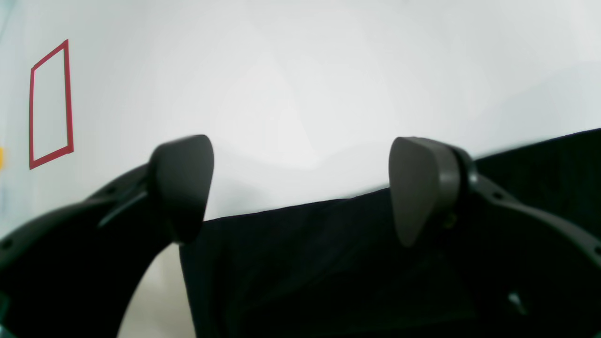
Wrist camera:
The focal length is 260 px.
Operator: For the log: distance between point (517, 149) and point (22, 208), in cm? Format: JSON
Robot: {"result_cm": 52.6}
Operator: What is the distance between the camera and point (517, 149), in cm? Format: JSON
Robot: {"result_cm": 17.3}
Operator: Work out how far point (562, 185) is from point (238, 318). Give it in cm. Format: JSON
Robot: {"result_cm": 25.6}
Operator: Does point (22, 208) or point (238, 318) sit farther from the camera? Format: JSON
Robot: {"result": "point (22, 208)"}
